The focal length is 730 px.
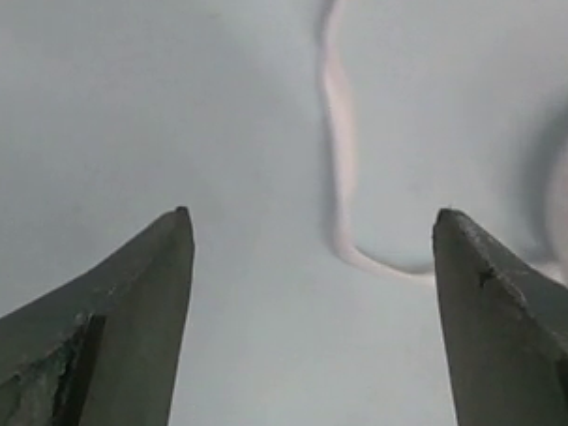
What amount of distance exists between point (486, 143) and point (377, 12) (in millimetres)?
58

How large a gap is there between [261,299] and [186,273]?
0.102 metres

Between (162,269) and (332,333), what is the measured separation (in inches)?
5.31

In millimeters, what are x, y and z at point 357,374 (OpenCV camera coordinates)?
(25, 53, 251)

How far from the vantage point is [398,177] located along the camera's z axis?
0.244 metres

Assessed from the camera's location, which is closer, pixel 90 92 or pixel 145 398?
pixel 145 398

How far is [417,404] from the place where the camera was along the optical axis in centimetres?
25.3

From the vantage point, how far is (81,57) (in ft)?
0.761

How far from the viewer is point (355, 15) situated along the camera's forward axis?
0.237 meters

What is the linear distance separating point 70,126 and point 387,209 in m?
0.106

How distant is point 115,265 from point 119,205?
12.7cm

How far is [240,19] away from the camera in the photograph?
234 mm

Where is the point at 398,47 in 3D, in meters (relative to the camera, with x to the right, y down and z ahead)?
(0.038, -0.055, 0.239)

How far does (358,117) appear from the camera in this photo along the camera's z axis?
241mm

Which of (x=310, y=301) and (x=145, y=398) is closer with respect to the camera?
(x=145, y=398)

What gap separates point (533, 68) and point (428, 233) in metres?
0.067

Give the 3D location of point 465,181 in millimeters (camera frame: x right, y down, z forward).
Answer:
(62, -11, 246)

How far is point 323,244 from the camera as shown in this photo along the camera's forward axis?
0.245 meters

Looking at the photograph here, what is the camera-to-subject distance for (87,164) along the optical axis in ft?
0.774

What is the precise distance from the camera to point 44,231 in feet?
0.779
